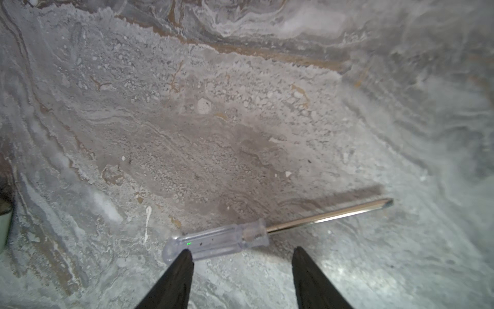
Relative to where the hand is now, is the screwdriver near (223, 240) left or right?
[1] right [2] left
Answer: [2] left
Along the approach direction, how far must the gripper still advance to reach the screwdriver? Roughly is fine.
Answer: 2 centimeters
